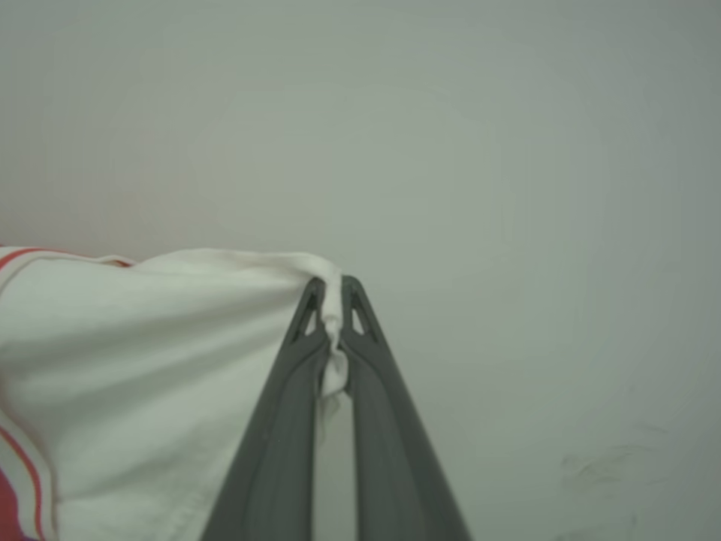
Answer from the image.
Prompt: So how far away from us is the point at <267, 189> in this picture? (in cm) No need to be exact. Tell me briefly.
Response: From the lens, the point at <267, 189> is about 25 centimetres away.

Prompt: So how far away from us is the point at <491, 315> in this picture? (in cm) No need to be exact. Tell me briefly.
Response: From the lens, the point at <491, 315> is about 29 centimetres away.

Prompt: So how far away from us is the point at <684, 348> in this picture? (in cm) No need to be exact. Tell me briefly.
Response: From the lens, the point at <684, 348> is about 31 centimetres away.

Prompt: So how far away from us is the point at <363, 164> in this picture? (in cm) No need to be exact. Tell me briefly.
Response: From the lens, the point at <363, 164> is about 25 centimetres away.

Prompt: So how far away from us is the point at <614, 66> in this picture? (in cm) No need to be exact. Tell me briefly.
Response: From the lens, the point at <614, 66> is about 24 centimetres away.

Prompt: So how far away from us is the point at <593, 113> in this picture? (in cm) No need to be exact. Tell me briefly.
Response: From the lens, the point at <593, 113> is about 25 centimetres away.

